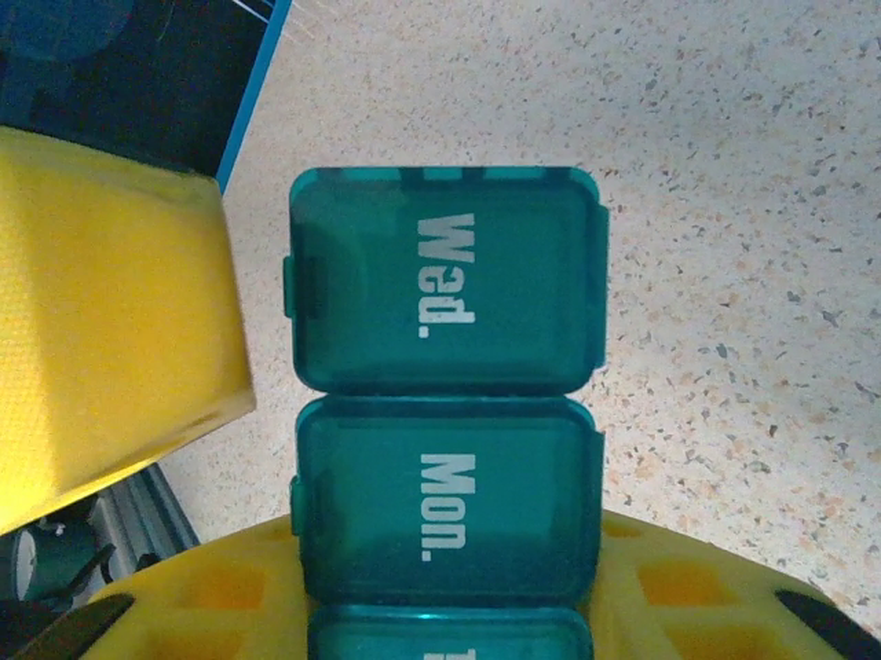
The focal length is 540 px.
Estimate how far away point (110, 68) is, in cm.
53.4
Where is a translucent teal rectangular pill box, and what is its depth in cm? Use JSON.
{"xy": [438, 281], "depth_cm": 6.7}
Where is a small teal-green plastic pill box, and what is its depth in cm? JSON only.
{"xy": [350, 631], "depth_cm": 7.0}
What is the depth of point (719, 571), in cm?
6.8
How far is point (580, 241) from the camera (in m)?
0.067
